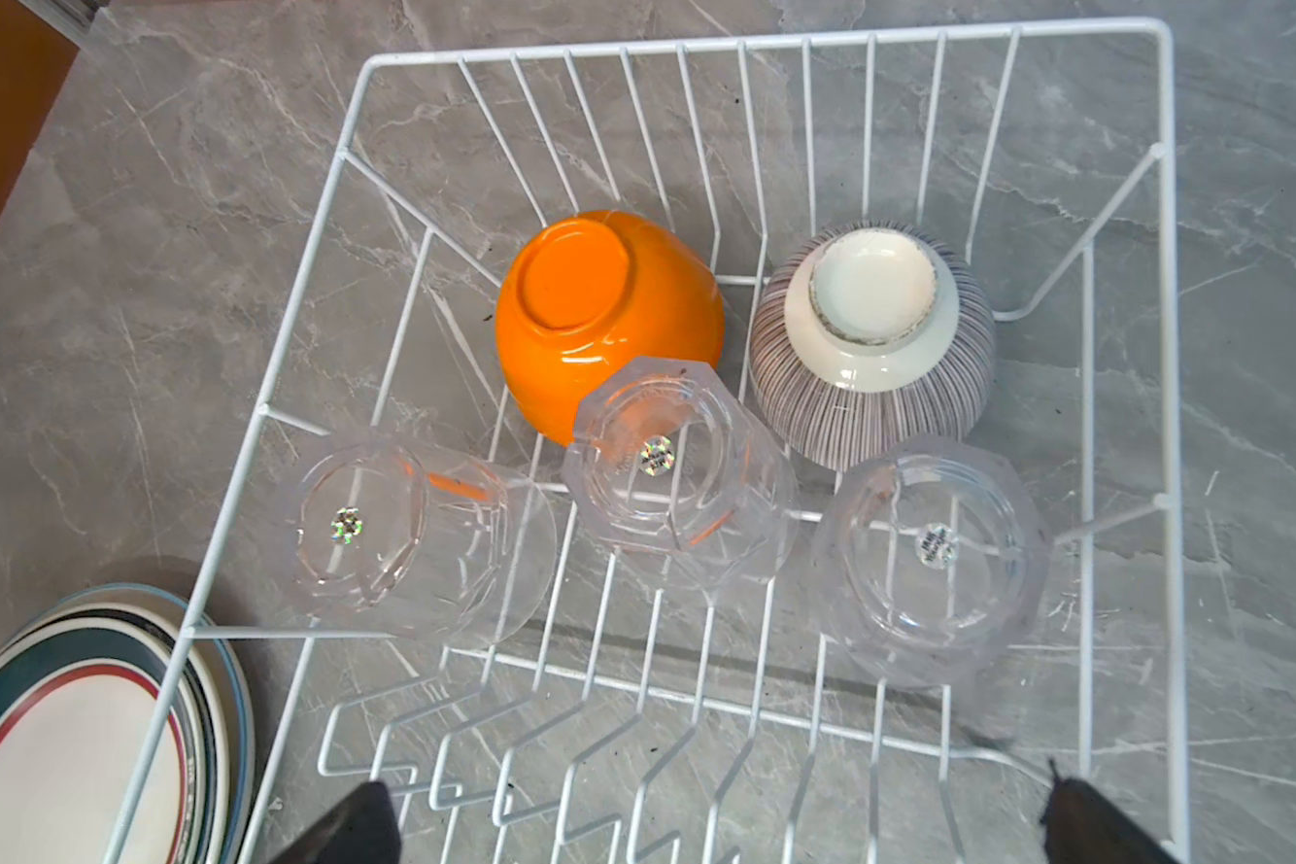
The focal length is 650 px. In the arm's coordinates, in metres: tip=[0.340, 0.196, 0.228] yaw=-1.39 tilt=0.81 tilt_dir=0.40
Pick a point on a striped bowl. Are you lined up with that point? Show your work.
Striped bowl: pixel (869, 350)
Spot straight below the gripper: (813, 718)
Gap right in the picture: about 0.032 m
Gap up in the picture: about 0.127 m
Picture right, in the arm's axes = (cos(yaw), sin(yaw)) = (cos(-1.39), sin(-1.39)) = (0.180, -0.984)
Picture up, in the arm's axes = (-sin(yaw), cos(yaw)) = (0.984, 0.180)
Move = gap right * picture right + gap up * picture up = 0.032 * (0.180, -0.984) + 0.127 * (0.984, 0.180) = (0.131, -0.009) m
Target = tip + move = (0.340, 0.196) + (0.131, -0.009) = (0.471, 0.187) m
Distance to move = sqrt(0.131^2 + (-0.009)^2) = 0.131 m
Lined up (within 0.02 m)? 0.131 >= 0.02, so no
